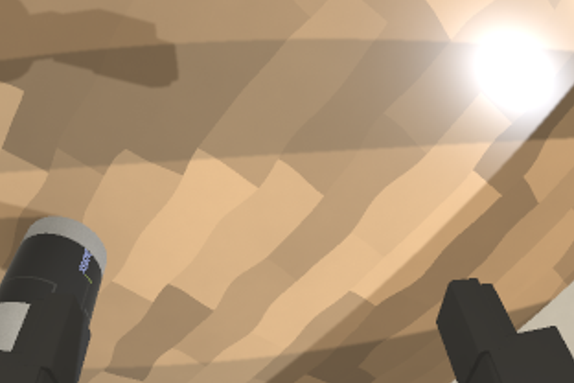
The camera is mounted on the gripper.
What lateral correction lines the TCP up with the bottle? 10.0 cm left.
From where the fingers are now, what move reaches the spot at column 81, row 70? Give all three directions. 7.7 cm left; 3.4 cm up; 10.6 cm forward.
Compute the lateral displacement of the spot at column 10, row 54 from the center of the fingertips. 11.1 cm left.
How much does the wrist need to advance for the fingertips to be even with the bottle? 6.1 cm.
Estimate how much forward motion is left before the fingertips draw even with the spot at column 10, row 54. 10.5 cm.
